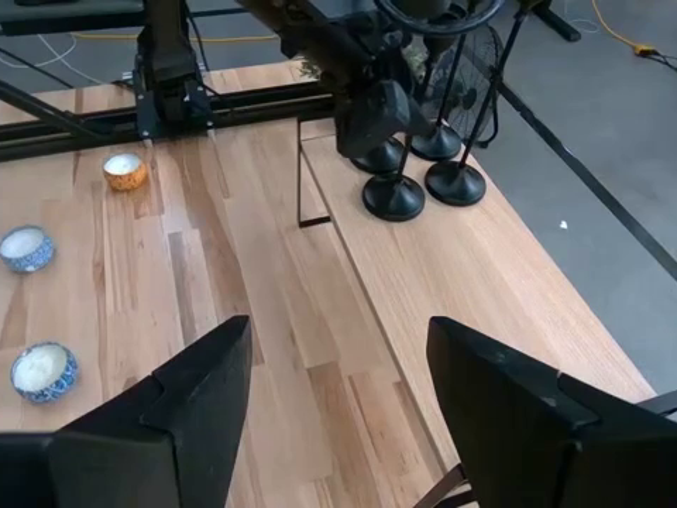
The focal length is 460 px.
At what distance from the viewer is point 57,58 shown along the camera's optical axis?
2.349m

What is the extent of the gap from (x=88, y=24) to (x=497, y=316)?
1.004 meters

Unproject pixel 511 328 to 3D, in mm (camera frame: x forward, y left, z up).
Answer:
(427, -156, -67)

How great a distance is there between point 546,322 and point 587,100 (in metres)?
2.558

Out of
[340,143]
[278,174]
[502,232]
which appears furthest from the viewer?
[278,174]

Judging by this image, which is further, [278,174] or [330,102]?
[330,102]

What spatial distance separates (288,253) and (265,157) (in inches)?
8.19

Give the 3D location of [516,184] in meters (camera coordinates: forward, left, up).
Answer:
(2.071, -0.781, 0.308)

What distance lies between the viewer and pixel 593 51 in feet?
9.465

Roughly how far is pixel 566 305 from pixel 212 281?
0.412 metres

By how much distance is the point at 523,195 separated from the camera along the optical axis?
2029 mm

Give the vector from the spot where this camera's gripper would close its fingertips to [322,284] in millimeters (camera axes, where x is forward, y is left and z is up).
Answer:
(503, 25, -22)

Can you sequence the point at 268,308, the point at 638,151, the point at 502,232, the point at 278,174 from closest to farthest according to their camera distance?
the point at 502,232, the point at 268,308, the point at 278,174, the point at 638,151

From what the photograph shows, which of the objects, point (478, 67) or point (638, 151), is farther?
point (638, 151)

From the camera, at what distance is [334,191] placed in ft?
1.685

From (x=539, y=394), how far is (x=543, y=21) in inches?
142.94

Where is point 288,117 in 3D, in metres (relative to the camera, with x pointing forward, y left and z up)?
(0.832, 0.093, 0.249)

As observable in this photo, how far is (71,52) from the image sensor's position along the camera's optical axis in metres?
2.395

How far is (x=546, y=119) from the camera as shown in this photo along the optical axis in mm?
2403

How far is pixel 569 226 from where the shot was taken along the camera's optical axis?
76.23 inches

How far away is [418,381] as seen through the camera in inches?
15.10

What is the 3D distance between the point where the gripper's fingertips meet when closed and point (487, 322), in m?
0.348

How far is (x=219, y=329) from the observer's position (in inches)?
3.61

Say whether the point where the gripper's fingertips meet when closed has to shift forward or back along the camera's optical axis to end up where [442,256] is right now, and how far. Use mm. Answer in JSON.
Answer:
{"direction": "forward", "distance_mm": 360}

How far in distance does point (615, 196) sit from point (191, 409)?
2.375 meters

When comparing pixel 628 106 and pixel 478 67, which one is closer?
pixel 478 67

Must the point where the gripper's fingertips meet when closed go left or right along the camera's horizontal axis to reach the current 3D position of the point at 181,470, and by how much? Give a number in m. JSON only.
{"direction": "left", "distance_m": 0.023}
